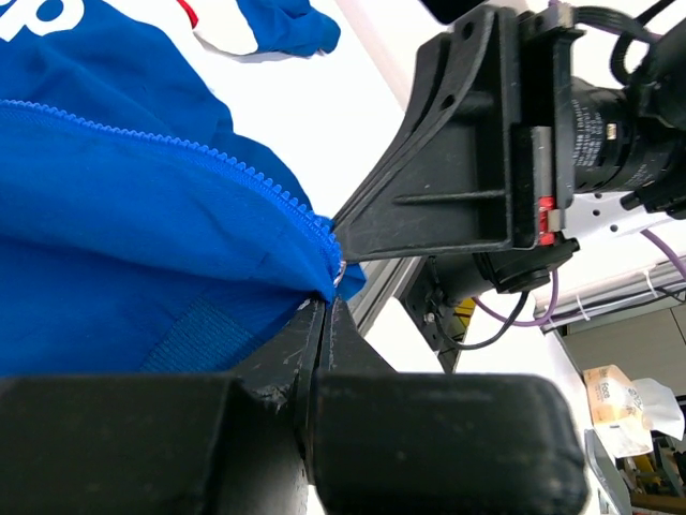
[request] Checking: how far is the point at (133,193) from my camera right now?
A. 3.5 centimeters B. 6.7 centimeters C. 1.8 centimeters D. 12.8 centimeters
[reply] D
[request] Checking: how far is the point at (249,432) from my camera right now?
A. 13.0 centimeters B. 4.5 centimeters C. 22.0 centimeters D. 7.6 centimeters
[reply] B
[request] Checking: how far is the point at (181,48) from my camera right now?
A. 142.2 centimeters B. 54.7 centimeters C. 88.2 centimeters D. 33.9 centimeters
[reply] D
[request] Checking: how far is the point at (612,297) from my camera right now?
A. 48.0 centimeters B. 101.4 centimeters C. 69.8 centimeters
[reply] C
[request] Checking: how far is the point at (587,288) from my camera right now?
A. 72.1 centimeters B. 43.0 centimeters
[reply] A
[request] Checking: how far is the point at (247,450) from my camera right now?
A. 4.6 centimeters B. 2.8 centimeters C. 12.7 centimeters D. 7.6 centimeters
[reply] A
